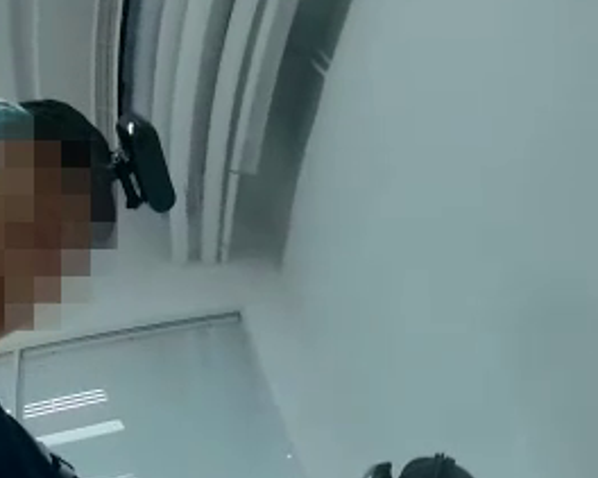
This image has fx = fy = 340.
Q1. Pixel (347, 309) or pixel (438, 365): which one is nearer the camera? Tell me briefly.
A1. Pixel (438, 365), by the look of it.

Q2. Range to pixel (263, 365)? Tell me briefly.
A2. About 164.0cm.

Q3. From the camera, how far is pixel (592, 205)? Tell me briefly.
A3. Its depth is about 45.6cm.

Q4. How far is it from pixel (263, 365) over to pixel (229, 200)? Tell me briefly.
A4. Looks like 87.6cm.

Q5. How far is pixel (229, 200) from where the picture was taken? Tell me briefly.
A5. Close to 194.9cm.

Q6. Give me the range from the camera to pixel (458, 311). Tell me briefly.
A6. It's about 76.4cm away.

